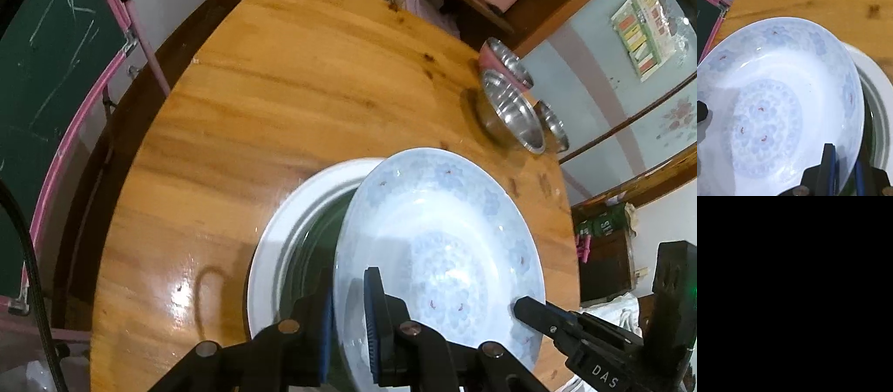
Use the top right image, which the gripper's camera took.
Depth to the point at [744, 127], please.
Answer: 17.8 cm.
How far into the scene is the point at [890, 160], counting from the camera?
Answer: 15.2 cm.
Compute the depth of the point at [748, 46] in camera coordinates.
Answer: 19.2 cm.
